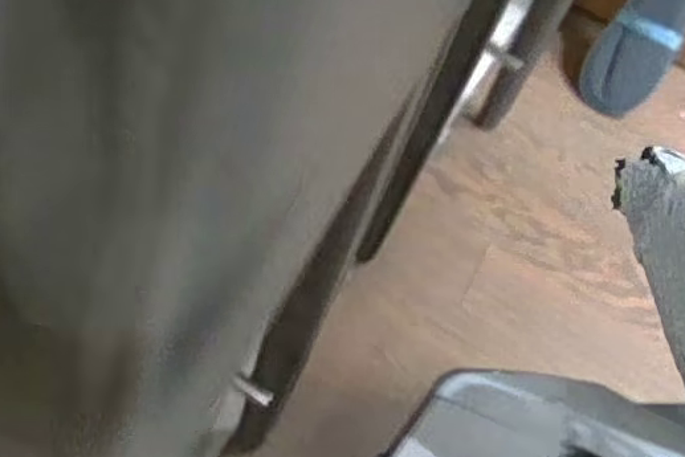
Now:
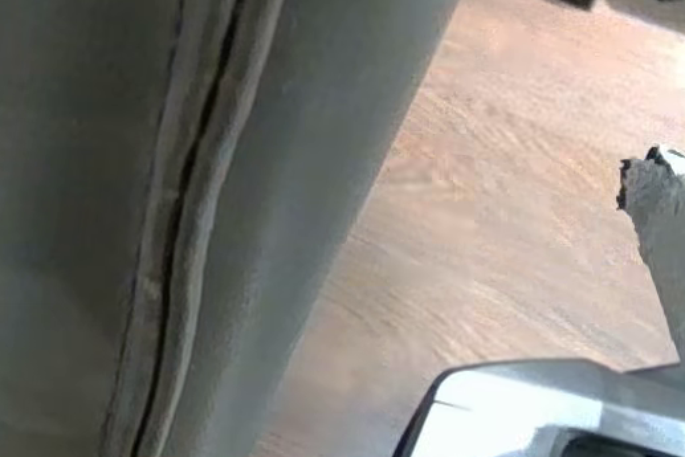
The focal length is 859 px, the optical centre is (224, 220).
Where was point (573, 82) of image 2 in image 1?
out of view
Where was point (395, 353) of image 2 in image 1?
out of view
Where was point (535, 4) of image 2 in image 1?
out of view
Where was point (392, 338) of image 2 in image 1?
out of view
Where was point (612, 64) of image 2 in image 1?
out of view
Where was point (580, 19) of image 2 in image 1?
out of view
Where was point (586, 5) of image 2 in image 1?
out of view
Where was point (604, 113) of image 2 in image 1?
out of view
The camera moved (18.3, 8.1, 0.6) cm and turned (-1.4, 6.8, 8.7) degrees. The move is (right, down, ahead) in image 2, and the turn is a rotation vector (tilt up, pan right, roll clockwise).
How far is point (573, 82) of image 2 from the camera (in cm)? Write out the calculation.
Same point in image 1: out of view, so can't triangulate
Depth: about 134.8 cm
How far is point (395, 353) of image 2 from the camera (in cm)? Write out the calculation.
Same point in image 1: out of view, so can't triangulate
Depth: about 93.7 cm
